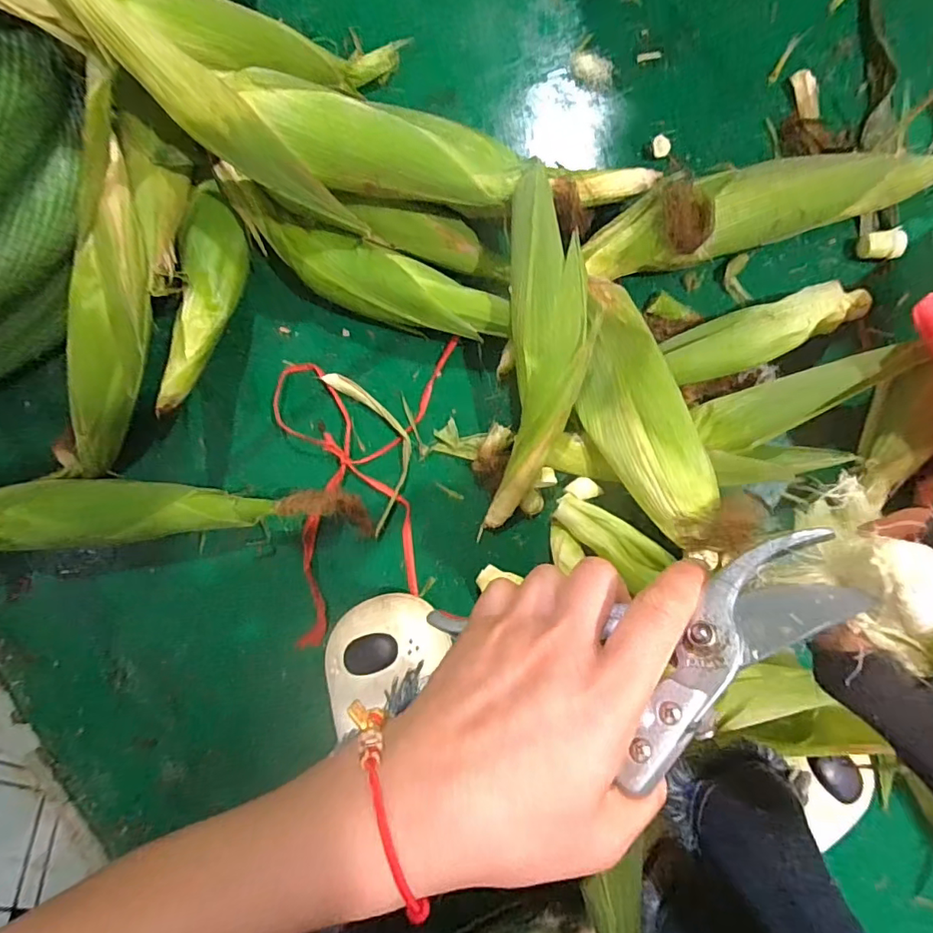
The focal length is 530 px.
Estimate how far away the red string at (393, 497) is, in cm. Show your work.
Endpoints: (292, 363), (321, 644)
Actual size ≈ 27.4 cm
Size in pixels = √((321 - 292)² + (644 - 363)²) = 282 px
Depth = focal length · actual size / size in pixels = 530 · 27.4 / 282 = 51.5 cm
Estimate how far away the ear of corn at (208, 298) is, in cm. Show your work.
Endpoints: (210, 182), (177, 407)
Actual size ≈ 20.6 cm
Size in pixels = √((210 - 177)² + (407 - 182)²) = 227 px
Depth = focal length · actual size / size in pixels = 530 · 20.6 / 227 = 48.1 cm
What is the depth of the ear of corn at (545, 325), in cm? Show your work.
Endpoints: (534, 163), (500, 528)
Actual size ≈ 31.2 cm
Size in pixels = √((534 - 500)² + (528 - 163)²) = 367 px
Depth = focal length · actual size / size in pixels = 530 · 31.2 / 367 = 45.1 cm
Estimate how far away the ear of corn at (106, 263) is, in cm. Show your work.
Endpoints: (109, 64), (87, 476)
Actual size ≈ 36.9 cm
Size in pixels = √((109 - 87)² + (476 - 64)²) = 413 px
Depth = focal length · actual size / size in pixels = 530 · 36.9 / 413 = 47.4 cm
